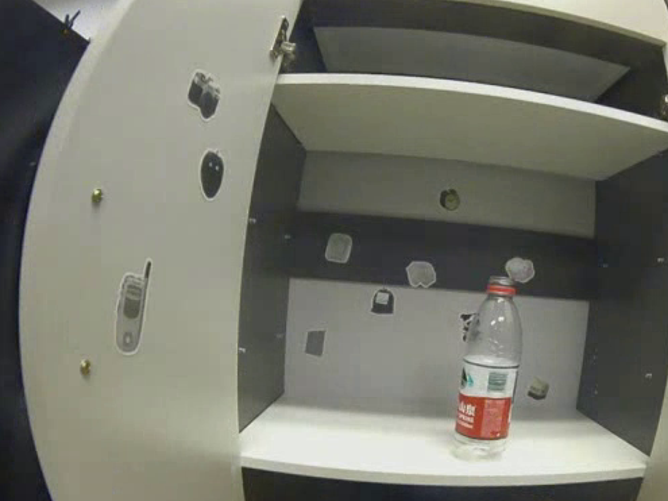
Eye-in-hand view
The bottle seen at (489, 367) or the cabinet seen at (459, 118), farther from camera? -> cabinet
quick check: the spot at pixel (493, 147) or the spot at pixel (323, 184) closer to cam? -> spot at pixel (493, 147)
How far off is the spot at pixel (192, 408) from whoever took this picture? Give it in inches. Leave out the unit. -> 11.9
Along the viewing direction, how far away is the spot at pixel (85, 381)? Give it in inches. Leave out the unit. -> 7.4
How far off is the spot at pixel (644, 23) from whoever took this picture? Give it in inches. Leave out the unit. -> 15.0
How far from the camera would you say the spot at pixel (440, 187) is? Give it in inches. Leave out the unit. -> 26.9
Where along the depth axis is the spot at pixel (514, 405), counting from the camera? Give it in inches. Leave out the unit. -> 24.0
